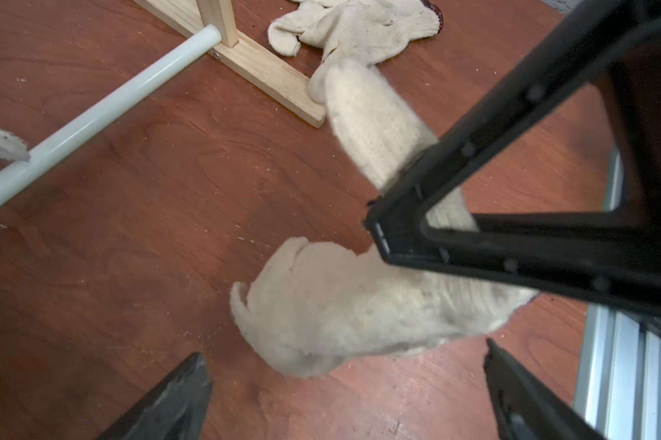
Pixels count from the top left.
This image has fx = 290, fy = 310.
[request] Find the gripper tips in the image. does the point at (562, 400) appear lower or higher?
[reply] Lower
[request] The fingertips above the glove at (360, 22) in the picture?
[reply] No
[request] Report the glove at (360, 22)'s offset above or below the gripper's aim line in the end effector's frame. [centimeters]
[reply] 9.8 centimeters up
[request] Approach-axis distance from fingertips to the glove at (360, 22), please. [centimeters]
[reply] 27.1 centimeters
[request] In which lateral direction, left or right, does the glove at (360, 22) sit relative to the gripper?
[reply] Right
